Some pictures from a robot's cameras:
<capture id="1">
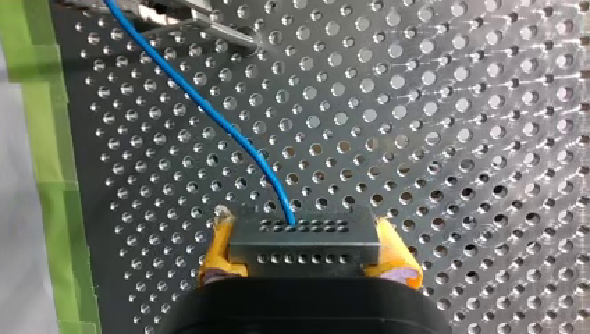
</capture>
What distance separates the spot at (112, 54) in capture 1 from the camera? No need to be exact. Roughly 318 mm from the viewpoint.
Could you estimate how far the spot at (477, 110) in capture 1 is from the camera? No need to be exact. It's about 274 mm away.
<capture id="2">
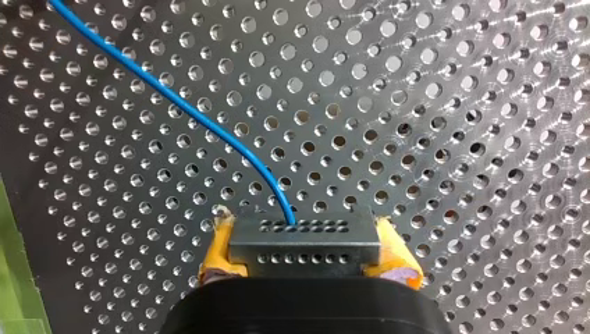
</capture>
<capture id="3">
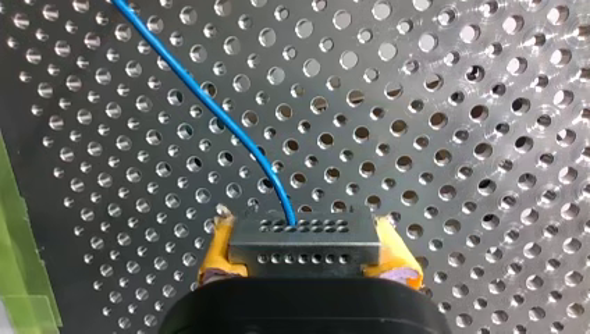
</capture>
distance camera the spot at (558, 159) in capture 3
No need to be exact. I'd say 216 mm.
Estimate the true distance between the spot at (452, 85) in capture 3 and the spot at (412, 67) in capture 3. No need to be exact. I get 22 mm.
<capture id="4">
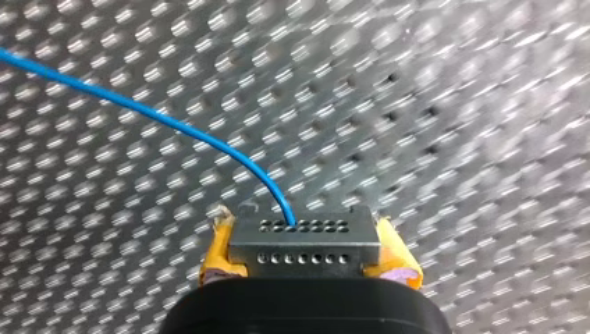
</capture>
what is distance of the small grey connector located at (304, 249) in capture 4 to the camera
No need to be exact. The small grey connector located at (304, 249) in capture 4 sits about 121 mm away.
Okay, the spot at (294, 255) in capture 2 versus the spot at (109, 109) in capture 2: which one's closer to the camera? The spot at (294, 255) in capture 2 is the nearer one.
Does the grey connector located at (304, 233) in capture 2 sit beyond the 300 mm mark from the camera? No.
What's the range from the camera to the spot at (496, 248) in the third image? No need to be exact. About 236 mm from the camera.
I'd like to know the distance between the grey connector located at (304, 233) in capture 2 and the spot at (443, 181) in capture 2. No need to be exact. Roughly 166 mm in a straight line.
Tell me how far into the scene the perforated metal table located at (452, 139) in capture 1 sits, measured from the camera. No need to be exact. Approximately 280 mm.
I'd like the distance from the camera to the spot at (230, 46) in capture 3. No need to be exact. Estimated at 229 mm.
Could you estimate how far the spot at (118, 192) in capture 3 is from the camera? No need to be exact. Its depth is about 262 mm.
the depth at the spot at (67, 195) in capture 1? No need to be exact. I'd say 350 mm.
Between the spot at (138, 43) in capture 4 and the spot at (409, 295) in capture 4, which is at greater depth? It would be the spot at (138, 43) in capture 4.
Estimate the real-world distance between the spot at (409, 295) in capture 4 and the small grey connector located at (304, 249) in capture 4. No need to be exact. Approximately 38 mm.
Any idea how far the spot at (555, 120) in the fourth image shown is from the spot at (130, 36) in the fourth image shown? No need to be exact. About 218 mm.
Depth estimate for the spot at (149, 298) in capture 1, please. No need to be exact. It's 353 mm away.
